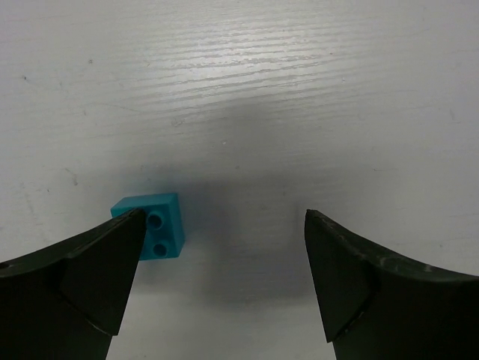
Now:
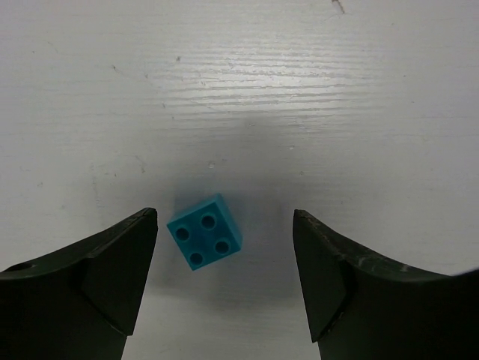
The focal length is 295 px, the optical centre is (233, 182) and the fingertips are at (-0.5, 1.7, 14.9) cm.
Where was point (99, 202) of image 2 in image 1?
[36, 219]
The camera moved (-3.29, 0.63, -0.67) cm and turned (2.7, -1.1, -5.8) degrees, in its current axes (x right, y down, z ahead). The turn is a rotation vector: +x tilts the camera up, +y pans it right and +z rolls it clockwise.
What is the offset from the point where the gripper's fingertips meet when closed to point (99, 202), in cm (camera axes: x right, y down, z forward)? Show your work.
Same point in image 1: (36, 219)
Lens distortion: small
Corrected for the turn = (36, 219) rotated by (-2.7, 1.1, 5.8) degrees = (40, 213)
Disparity in x = 40 − 99 = -59 px
Pixels from centre = 40 − 233 = -193 px
Depth = (focal length × move right − pixels from centre × move ahead) / disparity = (295 × (-3.29) − (-193) × (-0.67)) / (-59) = (-970.55 − 129.31) / (-59) = -1099.86 / (-59) = 18.6 cm
Right of the camera ≈ -8.6 cm
Down from the camera ≈ 1.2 cm
From the fingertips = (right, down, depth) − fingertips = (-8.6, 1.2, 18.6) − (-0.5, 1.7, 14.9) = (-8.1, -0.5, 3.7) cm
Is that point where the fingertips would close? no
